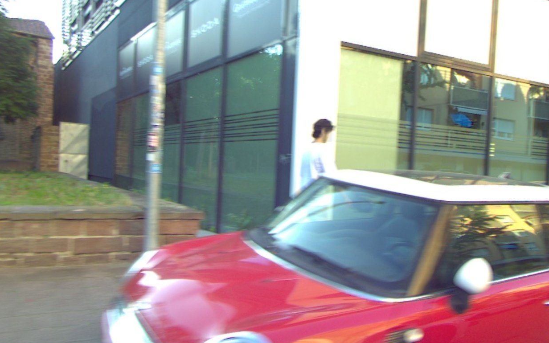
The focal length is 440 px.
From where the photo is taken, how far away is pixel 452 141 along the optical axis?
2885 cm

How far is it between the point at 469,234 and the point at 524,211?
553 millimetres

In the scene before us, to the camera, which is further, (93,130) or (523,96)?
(523,96)

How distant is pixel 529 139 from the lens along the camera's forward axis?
32.7 metres

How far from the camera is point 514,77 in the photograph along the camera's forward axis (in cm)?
789

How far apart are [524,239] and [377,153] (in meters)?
21.5

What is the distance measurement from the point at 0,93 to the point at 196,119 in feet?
19.8

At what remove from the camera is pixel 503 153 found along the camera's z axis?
101 ft

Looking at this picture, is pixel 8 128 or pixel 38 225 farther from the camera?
pixel 8 128

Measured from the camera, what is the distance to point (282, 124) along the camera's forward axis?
584cm

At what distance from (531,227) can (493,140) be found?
31.4 metres

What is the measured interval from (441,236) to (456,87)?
2905cm

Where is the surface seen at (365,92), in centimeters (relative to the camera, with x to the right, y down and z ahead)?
(483, -406, 2380)

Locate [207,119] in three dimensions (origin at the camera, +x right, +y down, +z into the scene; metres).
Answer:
(-2.46, -1.85, 16.09)

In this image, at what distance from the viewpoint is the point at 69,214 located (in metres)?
4.89

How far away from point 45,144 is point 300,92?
13.3 m

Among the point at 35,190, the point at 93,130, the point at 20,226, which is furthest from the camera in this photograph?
the point at 93,130

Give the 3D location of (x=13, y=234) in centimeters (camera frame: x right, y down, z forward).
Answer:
(-286, 67, 465)

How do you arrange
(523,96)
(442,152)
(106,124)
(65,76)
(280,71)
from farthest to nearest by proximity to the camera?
1. (523,96)
2. (442,152)
3. (65,76)
4. (106,124)
5. (280,71)

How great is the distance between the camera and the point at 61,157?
1629 centimetres

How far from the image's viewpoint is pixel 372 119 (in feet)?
76.1

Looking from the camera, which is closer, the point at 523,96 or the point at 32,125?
the point at 32,125

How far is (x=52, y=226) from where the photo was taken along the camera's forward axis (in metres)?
4.87
